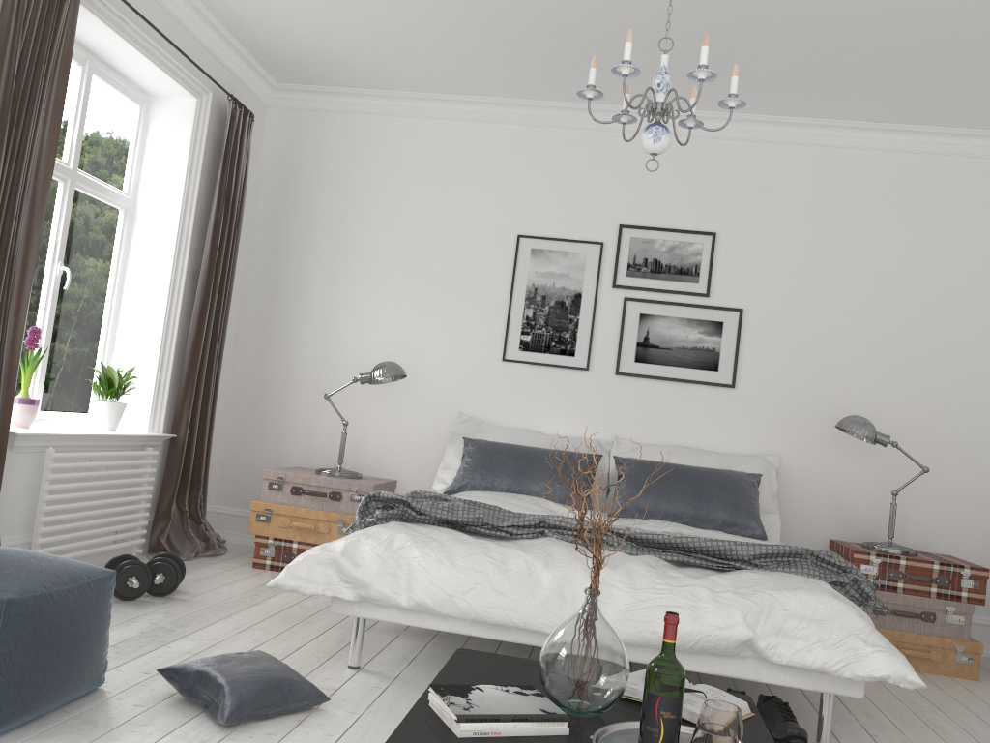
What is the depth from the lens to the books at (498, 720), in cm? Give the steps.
Edge pixels: (430, 708), (568, 731)
Actual span parallel to the image plane ≈ 30.7 cm
Span in the image = √((568 - 430)² + (731 - 708)²) = 140 px
Focal length ≈ 860 px
Depth = focal length · actual span / span in the image = 860 · 30.7 / 140 = 188.6 cm
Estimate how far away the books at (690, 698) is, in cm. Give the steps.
Edge pixels: (626, 683), (753, 716)
Actual span parallel to the image plane ≈ 33.3 cm
Span in the image = √((753 - 626)² + (716 - 683)²) = 131 px
Depth = focal length · actual span / span in the image = 860 · 33.3 / 131 = 218.6 cm
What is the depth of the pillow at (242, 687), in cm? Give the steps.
Edge pixels: (158, 668), (327, 700)
Actual span parallel to the image plane ≈ 53.9 cm
Span in the image = √((327 - 158)² + (700 - 668)²) = 172 px
Depth = focal length · actual span / span in the image = 860 · 53.9 / 172 = 269.5 cm
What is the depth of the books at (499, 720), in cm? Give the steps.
Edge pixels: (438, 717), (569, 729)
Actual span parallel to the image plane ≈ 28.8 cm
Span in the image = √((569 - 438)² + (729 - 717)²) = 132 px
Depth = focal length · actual span / span in the image = 860 · 28.8 / 132 = 187.6 cm
